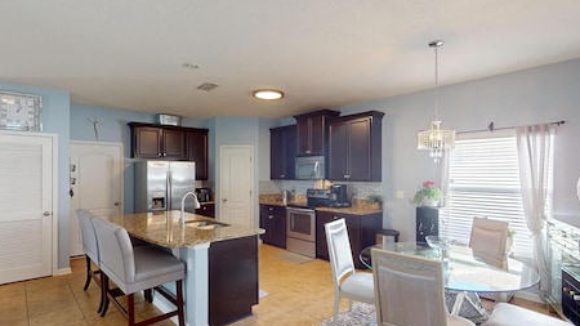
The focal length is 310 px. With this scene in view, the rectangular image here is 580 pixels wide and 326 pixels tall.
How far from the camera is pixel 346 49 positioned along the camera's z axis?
287cm

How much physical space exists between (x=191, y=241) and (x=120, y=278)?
26.1 inches

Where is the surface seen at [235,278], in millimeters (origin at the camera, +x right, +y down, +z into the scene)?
(-519, 1106, 2891)

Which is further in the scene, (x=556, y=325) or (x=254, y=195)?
(x=254, y=195)

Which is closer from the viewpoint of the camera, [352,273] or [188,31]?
[188,31]

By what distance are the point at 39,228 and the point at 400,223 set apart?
4.99 metres

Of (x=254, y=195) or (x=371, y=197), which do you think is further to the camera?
(x=254, y=195)

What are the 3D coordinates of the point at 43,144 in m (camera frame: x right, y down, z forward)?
(-3.29, -0.23, 4.12)

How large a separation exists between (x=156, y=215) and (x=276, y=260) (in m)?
2.00

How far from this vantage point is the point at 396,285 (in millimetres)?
1846

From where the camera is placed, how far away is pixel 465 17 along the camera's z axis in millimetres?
2268

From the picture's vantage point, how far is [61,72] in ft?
11.5

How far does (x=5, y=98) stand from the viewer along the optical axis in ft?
12.8

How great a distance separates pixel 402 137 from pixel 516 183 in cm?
150

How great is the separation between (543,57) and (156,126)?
5743 millimetres

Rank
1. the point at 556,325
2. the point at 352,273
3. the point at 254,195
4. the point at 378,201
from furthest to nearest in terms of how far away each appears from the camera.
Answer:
the point at 254,195 > the point at 378,201 > the point at 352,273 > the point at 556,325

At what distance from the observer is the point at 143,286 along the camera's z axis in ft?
8.22

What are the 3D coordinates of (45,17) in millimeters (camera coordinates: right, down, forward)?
(-1760, -1045, 2257)

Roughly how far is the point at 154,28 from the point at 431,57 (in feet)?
8.27

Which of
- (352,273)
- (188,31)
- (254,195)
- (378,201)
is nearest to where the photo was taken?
(188,31)

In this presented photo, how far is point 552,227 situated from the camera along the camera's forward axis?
3.16 metres

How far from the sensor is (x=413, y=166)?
439cm

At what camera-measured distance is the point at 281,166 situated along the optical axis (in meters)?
6.19
